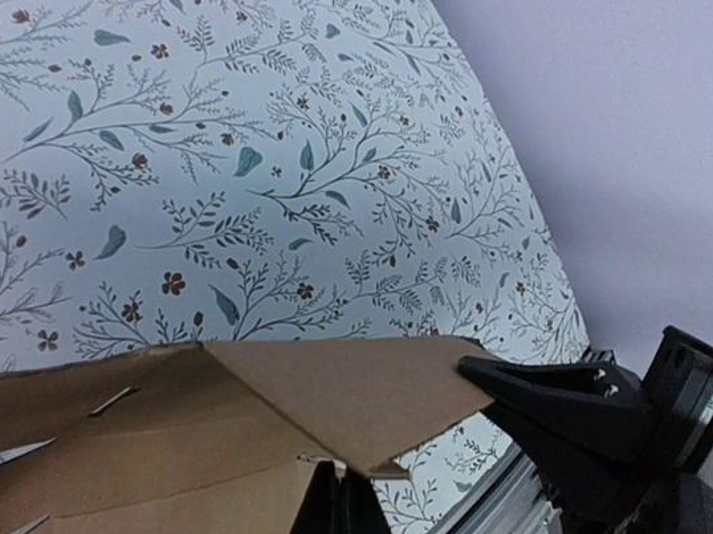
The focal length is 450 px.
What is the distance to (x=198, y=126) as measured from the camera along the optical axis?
0.331 metres

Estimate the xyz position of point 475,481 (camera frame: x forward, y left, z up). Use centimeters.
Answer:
(40.5, -11.8, -21.3)

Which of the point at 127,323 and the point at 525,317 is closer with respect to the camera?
the point at 127,323

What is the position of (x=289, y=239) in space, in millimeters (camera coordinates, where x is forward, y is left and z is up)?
(355, 53, 22)

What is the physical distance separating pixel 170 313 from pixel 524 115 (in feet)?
2.040

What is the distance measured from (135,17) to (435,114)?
1.204ft

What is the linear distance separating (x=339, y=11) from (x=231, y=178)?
0.298 meters

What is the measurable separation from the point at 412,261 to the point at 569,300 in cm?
32.8

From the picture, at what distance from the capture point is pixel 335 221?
1.280 ft

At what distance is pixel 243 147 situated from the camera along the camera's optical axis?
1.154ft

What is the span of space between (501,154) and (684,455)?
554mm

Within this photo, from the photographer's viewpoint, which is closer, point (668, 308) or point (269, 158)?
point (269, 158)

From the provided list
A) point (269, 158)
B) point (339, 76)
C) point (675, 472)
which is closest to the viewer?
point (675, 472)

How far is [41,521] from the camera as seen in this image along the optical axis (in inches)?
6.25

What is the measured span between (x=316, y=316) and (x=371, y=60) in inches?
12.60

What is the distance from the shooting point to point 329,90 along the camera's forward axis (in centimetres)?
43.4

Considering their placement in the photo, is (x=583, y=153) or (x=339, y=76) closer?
(x=339, y=76)

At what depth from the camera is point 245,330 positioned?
31.1 centimetres

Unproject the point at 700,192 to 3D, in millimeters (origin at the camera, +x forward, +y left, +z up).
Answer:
(503, -484, 98)

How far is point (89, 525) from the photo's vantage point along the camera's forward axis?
0.562 feet

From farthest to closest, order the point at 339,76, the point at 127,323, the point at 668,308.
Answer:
1. the point at 668,308
2. the point at 339,76
3. the point at 127,323

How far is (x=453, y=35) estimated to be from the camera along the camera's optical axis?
2.353 feet

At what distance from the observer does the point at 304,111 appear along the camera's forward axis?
1.328 ft
